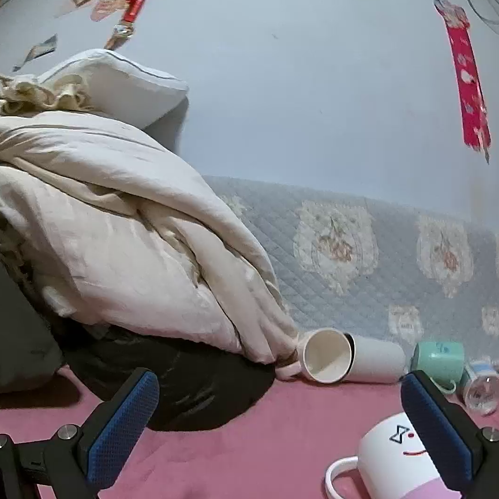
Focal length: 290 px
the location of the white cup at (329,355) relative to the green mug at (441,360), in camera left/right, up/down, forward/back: 20.9 cm to the left, 2.3 cm up and 0.8 cm back
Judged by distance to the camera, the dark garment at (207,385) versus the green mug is closer.
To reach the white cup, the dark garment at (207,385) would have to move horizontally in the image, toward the right.
